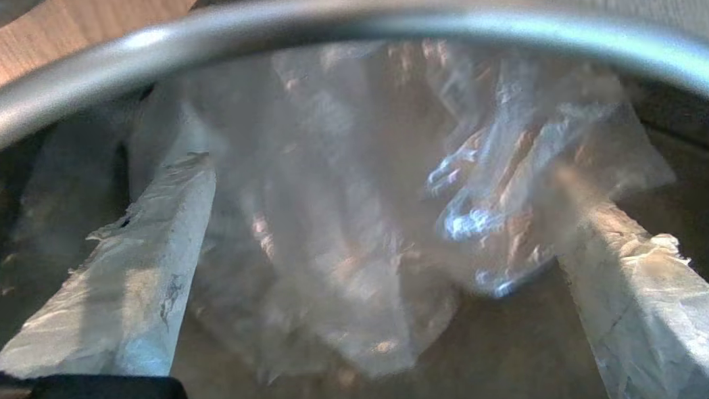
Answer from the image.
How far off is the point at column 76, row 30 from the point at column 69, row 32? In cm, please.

0.5 cm

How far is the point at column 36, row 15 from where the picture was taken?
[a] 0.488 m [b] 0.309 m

b

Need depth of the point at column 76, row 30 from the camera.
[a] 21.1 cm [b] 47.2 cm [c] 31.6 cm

c

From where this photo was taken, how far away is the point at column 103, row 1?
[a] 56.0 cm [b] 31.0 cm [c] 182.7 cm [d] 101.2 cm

b

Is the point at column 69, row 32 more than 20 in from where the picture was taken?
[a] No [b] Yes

a

